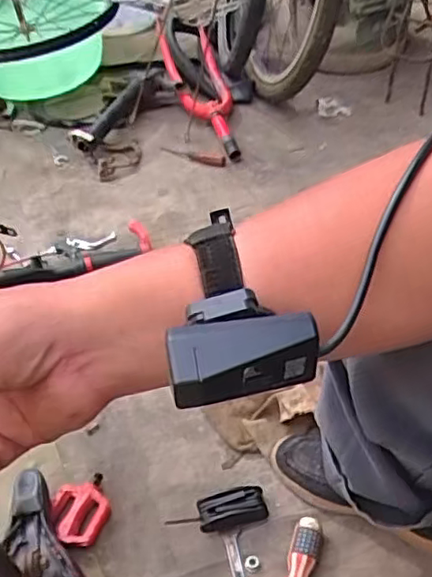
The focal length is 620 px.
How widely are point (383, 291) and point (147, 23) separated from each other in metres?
1.438

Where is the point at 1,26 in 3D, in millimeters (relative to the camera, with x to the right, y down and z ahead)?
(-449, -541, 1476)

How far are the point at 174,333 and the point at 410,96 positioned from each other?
46.71 inches

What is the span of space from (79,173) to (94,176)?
0.034m

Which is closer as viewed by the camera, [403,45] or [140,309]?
[140,309]

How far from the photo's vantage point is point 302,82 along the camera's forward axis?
1.254m

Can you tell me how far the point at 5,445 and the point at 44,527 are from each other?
18.15 inches

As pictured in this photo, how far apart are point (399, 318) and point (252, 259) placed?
0.270ft

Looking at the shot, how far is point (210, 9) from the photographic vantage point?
138.1 centimetres

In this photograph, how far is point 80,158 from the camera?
134.5 centimetres

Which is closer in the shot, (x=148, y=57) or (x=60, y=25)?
(x=60, y=25)

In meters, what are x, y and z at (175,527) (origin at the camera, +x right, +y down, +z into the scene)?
(-0.052, 0.301, 0.752)

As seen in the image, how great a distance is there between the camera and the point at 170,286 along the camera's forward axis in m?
0.312

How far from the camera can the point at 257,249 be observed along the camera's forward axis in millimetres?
317

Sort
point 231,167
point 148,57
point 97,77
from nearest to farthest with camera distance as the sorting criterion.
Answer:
1. point 231,167
2. point 97,77
3. point 148,57

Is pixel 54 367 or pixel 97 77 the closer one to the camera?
pixel 54 367

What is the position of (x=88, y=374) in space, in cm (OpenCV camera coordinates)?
(-6.2, 4.3, 30.9)

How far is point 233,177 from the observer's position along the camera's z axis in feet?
4.150

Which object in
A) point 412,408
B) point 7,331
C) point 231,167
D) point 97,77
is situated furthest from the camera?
point 97,77

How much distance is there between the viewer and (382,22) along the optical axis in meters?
1.307

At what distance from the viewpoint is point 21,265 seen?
42.30 inches

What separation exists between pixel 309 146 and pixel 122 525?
0.835 meters

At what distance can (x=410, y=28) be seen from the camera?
1.357m
